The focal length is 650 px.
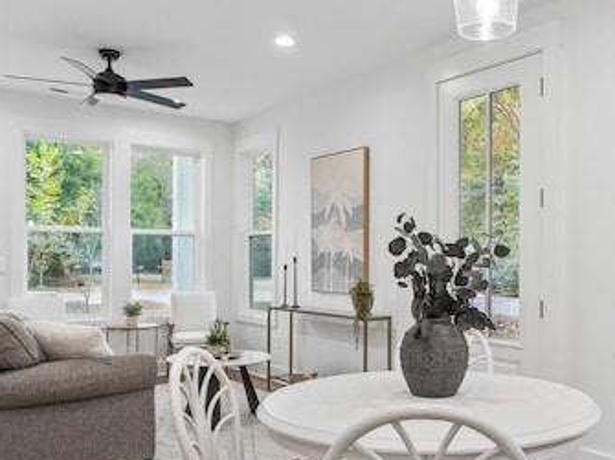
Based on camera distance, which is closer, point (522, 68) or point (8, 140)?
point (522, 68)

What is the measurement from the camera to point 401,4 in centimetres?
377

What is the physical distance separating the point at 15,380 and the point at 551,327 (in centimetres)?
269

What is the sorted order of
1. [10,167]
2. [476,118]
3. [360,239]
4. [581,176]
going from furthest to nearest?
[10,167]
[360,239]
[476,118]
[581,176]

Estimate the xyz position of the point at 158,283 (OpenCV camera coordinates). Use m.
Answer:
(-1.47, 0.55, 6.87)

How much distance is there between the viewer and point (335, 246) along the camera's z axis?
17.7 ft

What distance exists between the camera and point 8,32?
4583 mm

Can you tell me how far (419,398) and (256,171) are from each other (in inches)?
202

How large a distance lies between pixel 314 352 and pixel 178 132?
110 inches

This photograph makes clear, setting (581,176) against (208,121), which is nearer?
(581,176)

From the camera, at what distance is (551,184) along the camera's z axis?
341 cm

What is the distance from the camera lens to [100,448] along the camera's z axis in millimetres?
3546

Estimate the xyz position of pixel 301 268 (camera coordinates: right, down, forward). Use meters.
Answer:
(-0.03, 0.35, 5.89)

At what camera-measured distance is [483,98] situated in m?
3.93

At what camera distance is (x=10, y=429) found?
330 cm

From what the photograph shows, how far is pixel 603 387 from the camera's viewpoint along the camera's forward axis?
123 inches

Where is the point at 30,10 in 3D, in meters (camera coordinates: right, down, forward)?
(-1.59, -1.28, 4.16)

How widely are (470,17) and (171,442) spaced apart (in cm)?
333

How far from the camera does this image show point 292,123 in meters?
6.12

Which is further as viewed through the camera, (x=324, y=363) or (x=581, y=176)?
(x=324, y=363)

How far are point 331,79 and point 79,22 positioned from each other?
6.35 ft

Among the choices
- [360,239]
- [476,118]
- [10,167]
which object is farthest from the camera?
[10,167]

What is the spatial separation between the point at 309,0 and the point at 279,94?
2.17 meters
